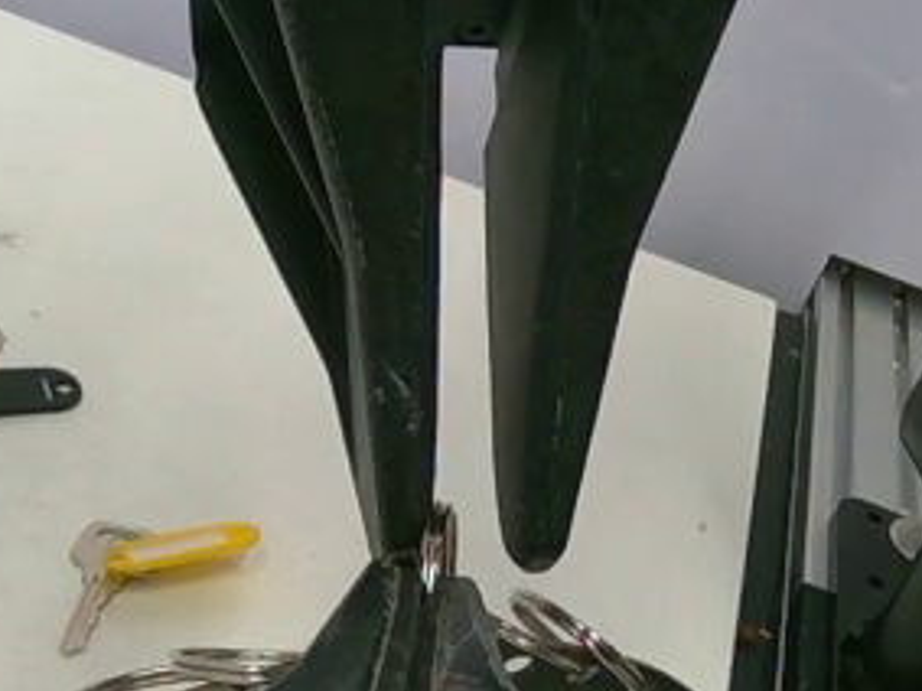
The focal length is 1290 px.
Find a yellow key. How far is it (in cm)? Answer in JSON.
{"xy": [216, 542], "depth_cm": 39.5}
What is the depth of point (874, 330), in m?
0.650
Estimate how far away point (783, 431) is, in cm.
56.1
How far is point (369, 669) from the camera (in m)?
0.109
